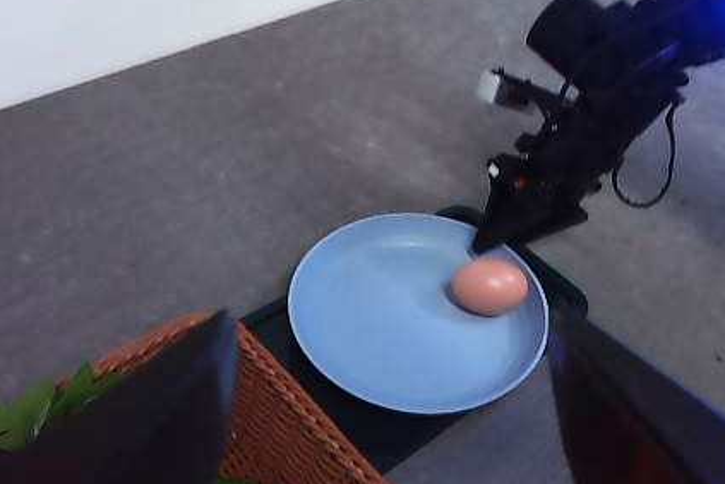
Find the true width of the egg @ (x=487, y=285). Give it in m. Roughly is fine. About 0.06 m
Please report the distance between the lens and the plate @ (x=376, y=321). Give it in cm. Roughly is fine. About 62 cm
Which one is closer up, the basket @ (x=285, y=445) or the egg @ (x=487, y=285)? The basket
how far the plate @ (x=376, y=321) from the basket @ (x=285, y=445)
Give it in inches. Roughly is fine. About 6 in
